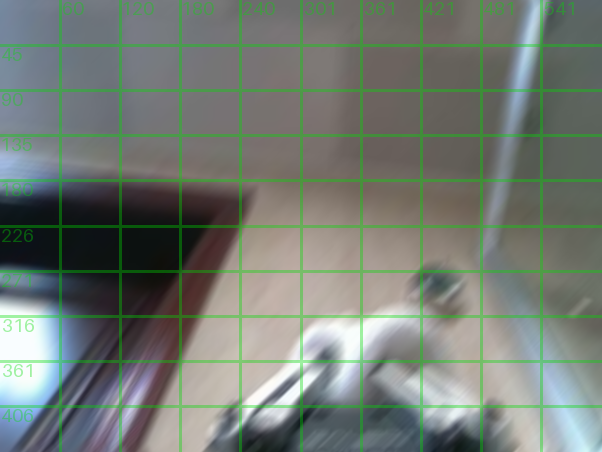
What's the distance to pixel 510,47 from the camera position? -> The camera sees pixel 510,47 at a depth of 38.1 in.
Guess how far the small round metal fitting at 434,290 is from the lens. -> The distance between the camera and the small round metal fitting at 434,290 comes out to 25.9 in.
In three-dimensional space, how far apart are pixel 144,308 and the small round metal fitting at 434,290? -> The distance from pixel 144,308 to the small round metal fitting at 434,290 is 22.8 in.
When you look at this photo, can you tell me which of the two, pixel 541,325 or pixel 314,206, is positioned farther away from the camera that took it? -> Checking pixel 541,325 against pixel 314,206, the farther from the camera turns out to be pixel 314,206.
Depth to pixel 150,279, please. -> The distance between the lens and pixel 150,279 is 35.1 in.
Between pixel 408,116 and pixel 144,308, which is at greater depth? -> Depth comparison of pixel 408,116 and pixel 144,308: the farther is pixel 408,116.
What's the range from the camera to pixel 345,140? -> The depth at pixel 345,140 is 43.1 in.
